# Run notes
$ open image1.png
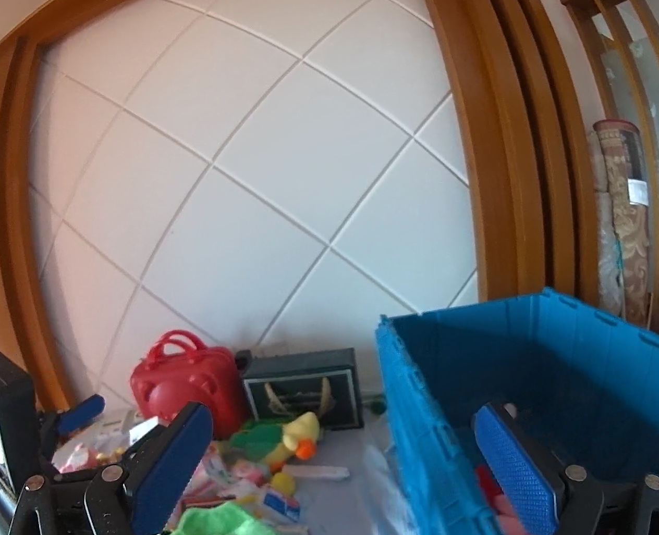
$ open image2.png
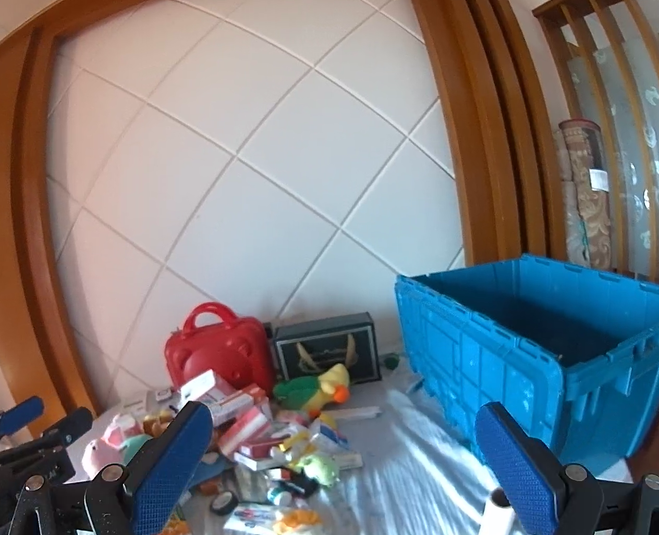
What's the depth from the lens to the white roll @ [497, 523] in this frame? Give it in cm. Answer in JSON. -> {"value_cm": 27.4}
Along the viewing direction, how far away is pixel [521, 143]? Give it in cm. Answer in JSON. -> {"value_cm": 98.1}
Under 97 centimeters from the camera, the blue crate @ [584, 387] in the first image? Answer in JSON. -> {"value": true}
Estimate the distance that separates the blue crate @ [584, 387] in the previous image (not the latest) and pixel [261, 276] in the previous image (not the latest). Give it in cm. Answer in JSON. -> {"value_cm": 84.7}
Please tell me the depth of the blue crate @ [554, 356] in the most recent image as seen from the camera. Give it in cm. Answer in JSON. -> {"value_cm": 24.5}
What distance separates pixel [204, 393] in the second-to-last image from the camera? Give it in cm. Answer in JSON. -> {"value_cm": 67.8}
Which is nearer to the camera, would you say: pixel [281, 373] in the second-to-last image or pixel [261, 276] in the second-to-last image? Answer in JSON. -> {"value": "pixel [281, 373] in the second-to-last image"}
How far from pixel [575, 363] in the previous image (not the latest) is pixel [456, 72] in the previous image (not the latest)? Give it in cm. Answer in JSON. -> {"value_cm": 82.5}
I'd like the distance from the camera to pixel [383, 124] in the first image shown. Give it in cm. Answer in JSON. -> {"value_cm": 88.1}
